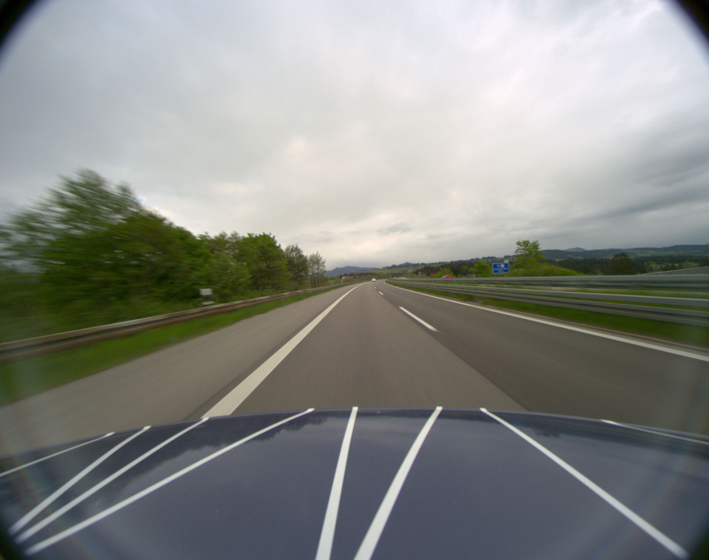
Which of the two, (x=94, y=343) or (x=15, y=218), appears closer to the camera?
(x=94, y=343)

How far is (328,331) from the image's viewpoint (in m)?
8.12

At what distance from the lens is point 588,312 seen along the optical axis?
24.6 feet

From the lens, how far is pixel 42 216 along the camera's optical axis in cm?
1209

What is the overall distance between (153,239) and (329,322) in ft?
42.6

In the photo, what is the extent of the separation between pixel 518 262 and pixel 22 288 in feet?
234

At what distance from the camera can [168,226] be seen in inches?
768

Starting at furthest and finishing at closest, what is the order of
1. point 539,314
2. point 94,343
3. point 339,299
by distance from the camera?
point 339,299 → point 539,314 → point 94,343

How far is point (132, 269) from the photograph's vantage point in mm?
15488

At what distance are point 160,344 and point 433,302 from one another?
1495 centimetres

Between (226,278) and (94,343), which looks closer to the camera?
(94,343)

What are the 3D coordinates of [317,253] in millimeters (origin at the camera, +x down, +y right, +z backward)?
(-7536, -9814, -63642)

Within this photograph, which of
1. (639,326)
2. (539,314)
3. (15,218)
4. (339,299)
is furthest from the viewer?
(339,299)

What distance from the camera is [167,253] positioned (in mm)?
17254

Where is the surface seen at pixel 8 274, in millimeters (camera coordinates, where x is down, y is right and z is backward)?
(-383, -15892, -11394)

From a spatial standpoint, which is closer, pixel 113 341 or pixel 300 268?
pixel 113 341

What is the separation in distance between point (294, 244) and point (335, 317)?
44789mm

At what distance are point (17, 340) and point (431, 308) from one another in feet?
60.8

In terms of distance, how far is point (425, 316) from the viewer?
10849 millimetres

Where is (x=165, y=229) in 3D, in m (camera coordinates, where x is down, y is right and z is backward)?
(-3.48, -12.29, -16.11)

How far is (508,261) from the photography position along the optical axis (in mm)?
51162

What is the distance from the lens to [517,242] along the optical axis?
58.4 meters

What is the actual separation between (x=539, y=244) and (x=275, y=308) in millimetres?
61092
